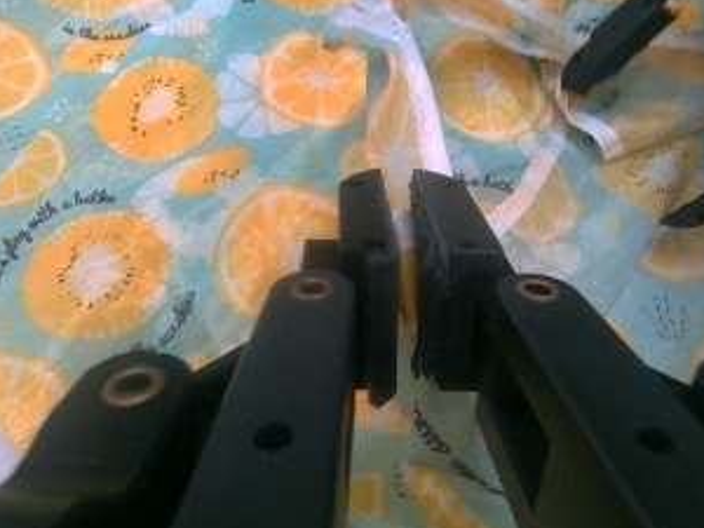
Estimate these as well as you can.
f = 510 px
The spot at [57, 320] closer than the spot at [38, 170]?
Options: Yes | No
Answer: Yes
The spot at [416, 449] closer than the spot at [698, 414]?
Options: No | Yes
Answer: No
The spot at [264, 332] closer than the spot at [214, 165]?
Options: No | Yes
Answer: Yes
Please report the distance between the lens and the spot at [207, 127].
Options: 27.8 centimeters | 19.2 centimeters | 13.3 centimeters | 9.2 centimeters
Answer: 19.2 centimeters
Next, the distance between the spot at [57, 320] and the spot at [416, 449].
Options: 11.2 centimeters | 4.1 centimeters | 2.5 centimeters | 6.7 centimeters
Answer: 11.2 centimeters
